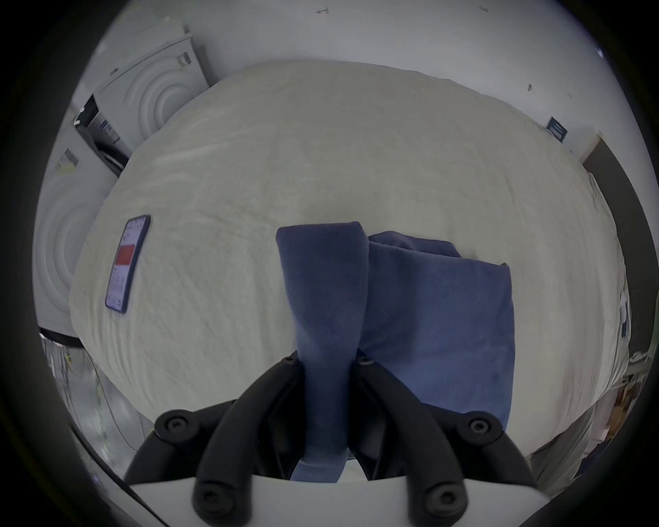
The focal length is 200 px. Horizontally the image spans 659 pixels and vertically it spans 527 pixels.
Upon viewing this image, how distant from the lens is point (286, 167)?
234mm

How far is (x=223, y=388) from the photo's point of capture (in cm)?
14.9

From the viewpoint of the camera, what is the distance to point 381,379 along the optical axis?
7.4cm

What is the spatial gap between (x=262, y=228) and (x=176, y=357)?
0.18 meters

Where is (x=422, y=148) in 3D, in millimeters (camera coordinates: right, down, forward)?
(142, -178, 244)

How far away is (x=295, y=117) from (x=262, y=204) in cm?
20.1

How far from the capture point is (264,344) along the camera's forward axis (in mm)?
164

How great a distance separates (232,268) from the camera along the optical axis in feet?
0.62

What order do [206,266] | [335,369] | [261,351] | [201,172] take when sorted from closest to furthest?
[335,369], [261,351], [206,266], [201,172]

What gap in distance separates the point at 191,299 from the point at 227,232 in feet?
0.29

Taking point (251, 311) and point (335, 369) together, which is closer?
point (335, 369)

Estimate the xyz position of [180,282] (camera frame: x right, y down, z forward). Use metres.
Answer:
(-0.179, 0.022, 0.188)

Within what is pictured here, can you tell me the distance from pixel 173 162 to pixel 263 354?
0.39 m

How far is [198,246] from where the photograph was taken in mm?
202

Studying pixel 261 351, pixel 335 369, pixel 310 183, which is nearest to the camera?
pixel 335 369

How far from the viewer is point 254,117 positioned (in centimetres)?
29.2

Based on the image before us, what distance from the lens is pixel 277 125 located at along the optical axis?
0.27 metres

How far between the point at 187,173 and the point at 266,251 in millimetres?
231

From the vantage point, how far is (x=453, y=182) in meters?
0.22

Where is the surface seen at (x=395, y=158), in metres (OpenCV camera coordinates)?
(0.090, -0.146, 0.235)

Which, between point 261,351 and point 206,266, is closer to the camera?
point 261,351

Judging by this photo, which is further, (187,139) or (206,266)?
(187,139)

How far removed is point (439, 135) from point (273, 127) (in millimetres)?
290
